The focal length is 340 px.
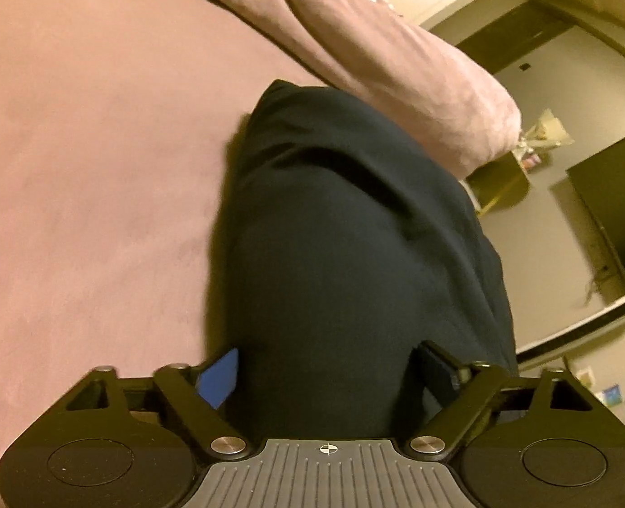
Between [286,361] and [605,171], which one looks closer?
[286,361]

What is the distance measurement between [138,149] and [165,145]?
0.022 meters

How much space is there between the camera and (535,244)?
1720mm

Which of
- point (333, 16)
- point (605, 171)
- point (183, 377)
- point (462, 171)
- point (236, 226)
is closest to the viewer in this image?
point (183, 377)

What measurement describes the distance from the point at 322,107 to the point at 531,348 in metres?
1.543

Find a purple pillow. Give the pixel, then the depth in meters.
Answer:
[417,80], 0.496 meters

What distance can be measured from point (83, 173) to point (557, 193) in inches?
89.84

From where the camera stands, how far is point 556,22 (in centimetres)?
199.7

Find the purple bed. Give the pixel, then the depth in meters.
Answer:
(78, 170), 0.160 meters

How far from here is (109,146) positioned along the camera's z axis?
18.3 cm

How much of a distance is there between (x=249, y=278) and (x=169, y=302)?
0.154ft

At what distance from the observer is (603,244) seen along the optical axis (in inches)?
53.05

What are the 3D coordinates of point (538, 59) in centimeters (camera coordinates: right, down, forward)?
(193.5, -172.7, 209.1)

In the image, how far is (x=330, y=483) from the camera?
0.049 m

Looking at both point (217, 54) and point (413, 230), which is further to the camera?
point (217, 54)

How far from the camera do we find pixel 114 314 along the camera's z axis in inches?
5.61

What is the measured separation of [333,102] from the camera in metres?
0.233

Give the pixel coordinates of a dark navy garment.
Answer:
(349, 238)

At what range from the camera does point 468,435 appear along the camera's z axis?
0.203ft

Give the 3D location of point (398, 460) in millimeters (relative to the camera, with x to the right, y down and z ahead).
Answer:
(16, 39, 54)
